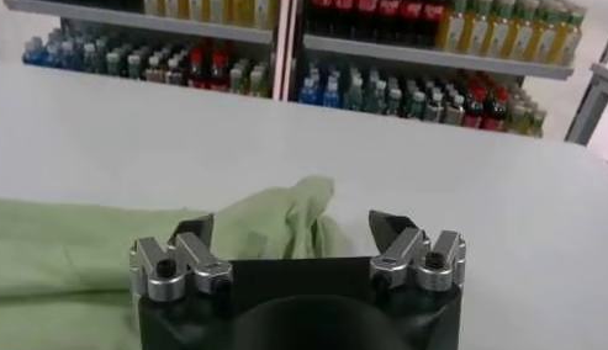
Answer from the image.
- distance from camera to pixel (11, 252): 276 millimetres.
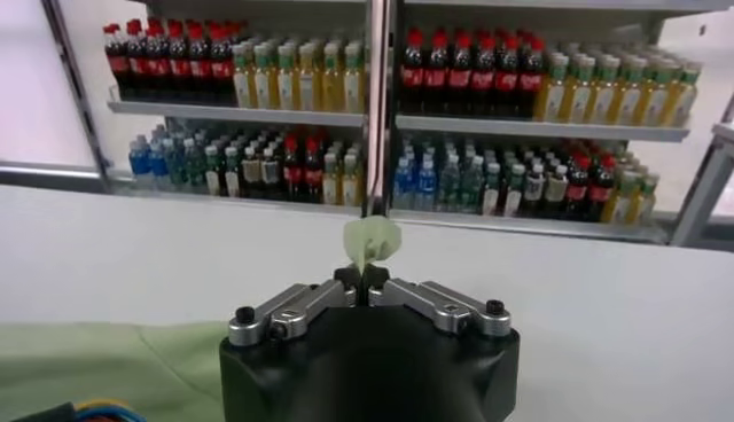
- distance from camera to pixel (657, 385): 280 millimetres.
